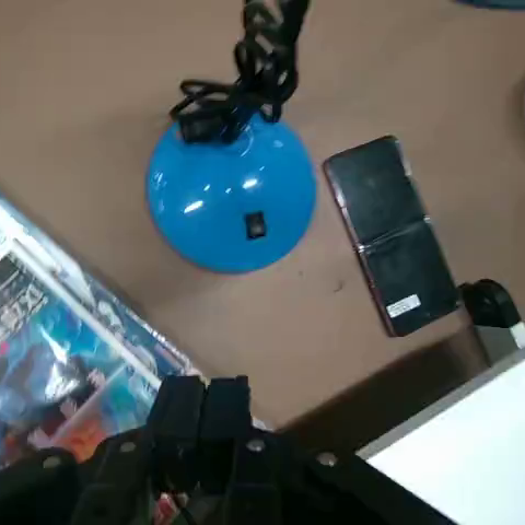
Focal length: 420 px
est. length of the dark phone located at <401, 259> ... 16.6 cm.
